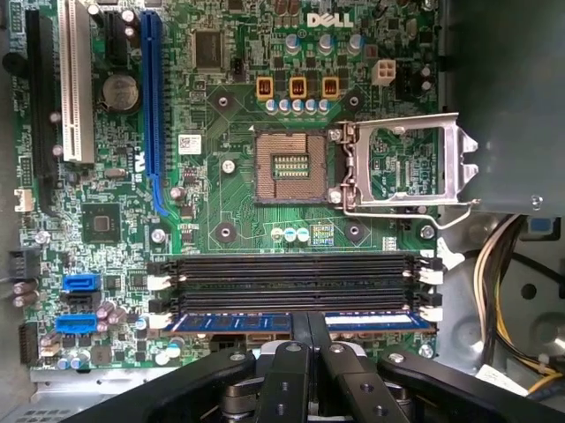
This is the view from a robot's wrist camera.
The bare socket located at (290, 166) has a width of 40 mm.
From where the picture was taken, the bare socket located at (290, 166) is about 202 mm away.
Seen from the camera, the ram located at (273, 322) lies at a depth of 186 mm.
